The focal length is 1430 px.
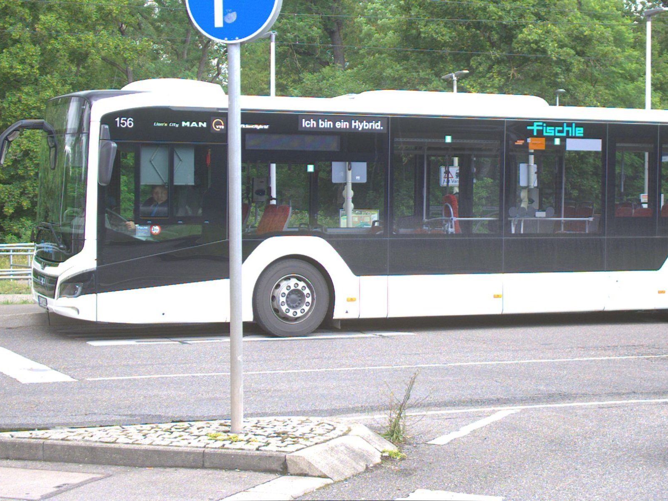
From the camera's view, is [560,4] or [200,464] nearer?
[200,464]

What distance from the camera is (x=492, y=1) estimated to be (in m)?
44.6

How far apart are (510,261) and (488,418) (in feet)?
25.8

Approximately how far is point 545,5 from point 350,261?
29.4 meters

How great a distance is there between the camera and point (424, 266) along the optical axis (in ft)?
57.9

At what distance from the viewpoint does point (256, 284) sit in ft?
55.4

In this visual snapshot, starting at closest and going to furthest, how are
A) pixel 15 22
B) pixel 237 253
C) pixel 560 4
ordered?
pixel 237 253 < pixel 560 4 < pixel 15 22

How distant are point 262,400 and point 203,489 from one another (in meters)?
3.65

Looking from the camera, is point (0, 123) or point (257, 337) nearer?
point (257, 337)

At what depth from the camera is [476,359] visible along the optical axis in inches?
586

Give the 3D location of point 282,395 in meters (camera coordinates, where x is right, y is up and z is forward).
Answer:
(-0.43, -1.19, 11.86)

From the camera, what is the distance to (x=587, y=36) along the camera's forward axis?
45.7 m

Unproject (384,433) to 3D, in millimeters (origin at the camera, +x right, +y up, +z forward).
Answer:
(347, -1241, 9794)

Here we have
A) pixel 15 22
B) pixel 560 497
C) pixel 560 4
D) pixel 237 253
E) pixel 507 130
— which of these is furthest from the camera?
pixel 15 22

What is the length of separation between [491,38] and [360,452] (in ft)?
129

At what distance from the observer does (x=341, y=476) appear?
8020mm

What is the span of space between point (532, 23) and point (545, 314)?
27.5 metres

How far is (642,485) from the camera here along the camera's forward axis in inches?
317

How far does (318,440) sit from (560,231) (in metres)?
13.0

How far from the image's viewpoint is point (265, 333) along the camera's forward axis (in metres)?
17.7

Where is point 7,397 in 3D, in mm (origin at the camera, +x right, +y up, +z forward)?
(-2619, -1171, 11517)

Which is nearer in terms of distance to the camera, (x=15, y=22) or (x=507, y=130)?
(x=507, y=130)

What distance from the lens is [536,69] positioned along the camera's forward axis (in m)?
47.9
